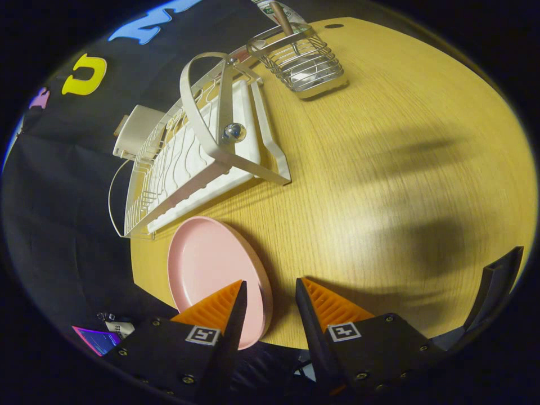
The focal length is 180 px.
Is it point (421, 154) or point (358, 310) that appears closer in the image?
point (358, 310)

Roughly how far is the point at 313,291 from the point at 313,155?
13.6 centimetres

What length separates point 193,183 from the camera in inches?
5.61

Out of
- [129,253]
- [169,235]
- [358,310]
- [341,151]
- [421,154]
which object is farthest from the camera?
[129,253]

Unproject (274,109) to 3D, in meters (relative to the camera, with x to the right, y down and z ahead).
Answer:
(0.006, -0.147, 0.224)

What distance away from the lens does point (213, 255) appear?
21.4 cm

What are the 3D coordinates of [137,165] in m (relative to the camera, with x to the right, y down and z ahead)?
(-0.361, -0.120, 0.400)

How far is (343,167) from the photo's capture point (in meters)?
0.15

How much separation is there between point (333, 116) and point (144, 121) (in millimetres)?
605

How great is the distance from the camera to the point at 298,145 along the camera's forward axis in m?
0.18

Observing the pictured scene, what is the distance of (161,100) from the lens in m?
0.55

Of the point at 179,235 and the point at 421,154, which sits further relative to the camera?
the point at 179,235

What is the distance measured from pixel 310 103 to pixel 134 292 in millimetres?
1216

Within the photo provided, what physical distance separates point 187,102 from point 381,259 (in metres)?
0.19

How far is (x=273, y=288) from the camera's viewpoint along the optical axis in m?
0.16

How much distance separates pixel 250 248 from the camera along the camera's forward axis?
168 mm

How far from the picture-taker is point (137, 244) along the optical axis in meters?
0.52

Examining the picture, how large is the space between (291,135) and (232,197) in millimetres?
112

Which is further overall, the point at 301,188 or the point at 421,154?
the point at 301,188

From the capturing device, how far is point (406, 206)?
10.6 centimetres

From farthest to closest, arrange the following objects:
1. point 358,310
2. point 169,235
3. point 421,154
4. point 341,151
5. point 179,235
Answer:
point 169,235, point 179,235, point 341,151, point 421,154, point 358,310

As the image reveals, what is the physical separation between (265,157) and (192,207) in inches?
5.06

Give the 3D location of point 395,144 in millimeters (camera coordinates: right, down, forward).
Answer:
(104, -57, 120)
